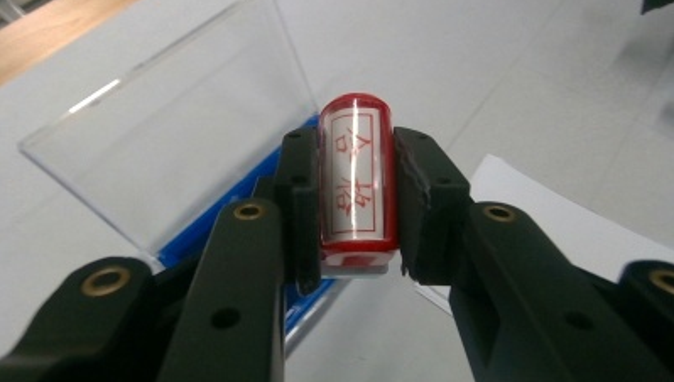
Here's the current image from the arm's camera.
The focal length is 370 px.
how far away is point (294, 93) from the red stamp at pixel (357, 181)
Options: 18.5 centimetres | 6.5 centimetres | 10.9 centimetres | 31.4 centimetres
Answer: 18.5 centimetres
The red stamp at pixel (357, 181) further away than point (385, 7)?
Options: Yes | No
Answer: No
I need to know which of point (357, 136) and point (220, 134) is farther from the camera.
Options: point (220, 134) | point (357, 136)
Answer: point (220, 134)
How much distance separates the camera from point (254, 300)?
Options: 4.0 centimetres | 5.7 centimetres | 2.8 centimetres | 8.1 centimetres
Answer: 5.7 centimetres
